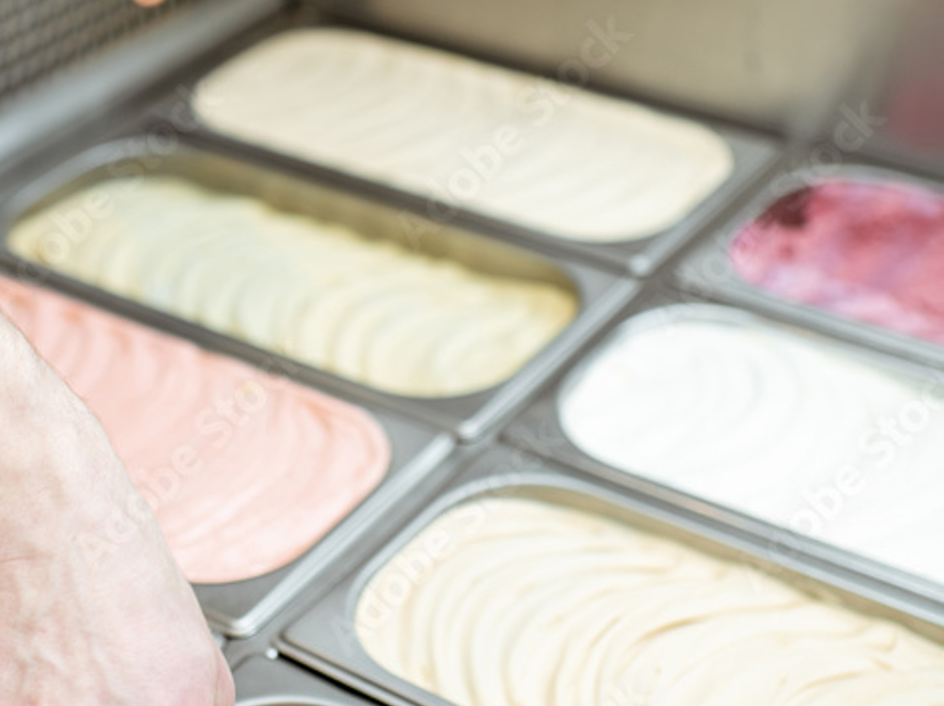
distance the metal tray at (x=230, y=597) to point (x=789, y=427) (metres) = 0.3
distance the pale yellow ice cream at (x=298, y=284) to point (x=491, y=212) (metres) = 0.1
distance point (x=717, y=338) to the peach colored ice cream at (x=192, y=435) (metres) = 0.3
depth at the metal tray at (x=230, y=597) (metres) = 1.1
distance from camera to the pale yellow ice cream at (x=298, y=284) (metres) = 1.4
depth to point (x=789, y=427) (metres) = 1.3
